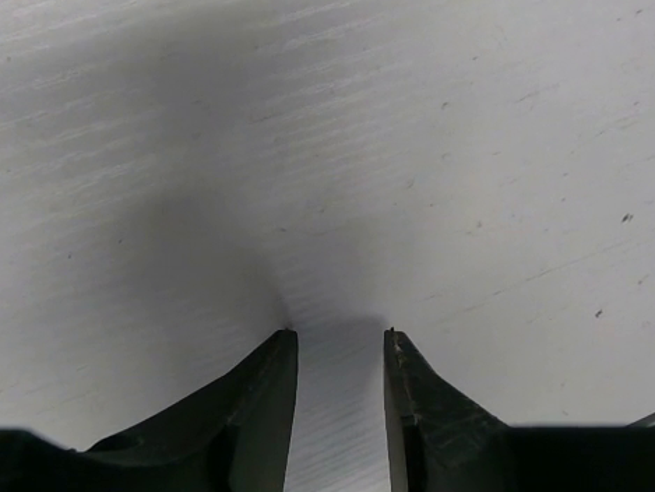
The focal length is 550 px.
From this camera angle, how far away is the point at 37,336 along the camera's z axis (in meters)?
0.131

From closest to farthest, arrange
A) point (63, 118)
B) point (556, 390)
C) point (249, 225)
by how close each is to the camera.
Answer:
point (63, 118) < point (249, 225) < point (556, 390)

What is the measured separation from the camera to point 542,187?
15.1 cm

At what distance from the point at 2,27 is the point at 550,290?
0.506ft

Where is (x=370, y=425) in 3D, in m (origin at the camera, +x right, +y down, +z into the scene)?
(0.014, 0.058, 0.173)

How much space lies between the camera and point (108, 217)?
12.4 cm

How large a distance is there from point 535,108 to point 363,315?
0.071 m

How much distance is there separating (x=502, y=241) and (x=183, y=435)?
109 millimetres

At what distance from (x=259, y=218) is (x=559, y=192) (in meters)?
0.085

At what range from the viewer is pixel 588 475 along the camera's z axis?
31mm

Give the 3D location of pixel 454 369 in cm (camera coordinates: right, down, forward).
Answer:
(4.1, 4.0, 17.3)

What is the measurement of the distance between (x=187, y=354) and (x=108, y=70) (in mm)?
71

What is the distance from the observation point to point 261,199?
0.132 meters

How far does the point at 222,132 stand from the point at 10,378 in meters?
0.079

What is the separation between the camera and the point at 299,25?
0.118m

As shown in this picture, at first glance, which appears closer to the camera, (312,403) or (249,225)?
(249,225)

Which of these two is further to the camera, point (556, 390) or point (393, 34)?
point (556, 390)

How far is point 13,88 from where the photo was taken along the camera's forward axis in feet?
0.359

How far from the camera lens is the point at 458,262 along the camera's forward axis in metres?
0.154

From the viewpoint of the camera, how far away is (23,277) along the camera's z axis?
125mm

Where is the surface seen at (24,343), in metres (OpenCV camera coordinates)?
(-0.072, 0.023, 0.132)

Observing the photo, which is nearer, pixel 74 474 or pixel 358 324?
pixel 74 474

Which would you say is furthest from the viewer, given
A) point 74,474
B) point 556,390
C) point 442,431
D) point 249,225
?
point 556,390
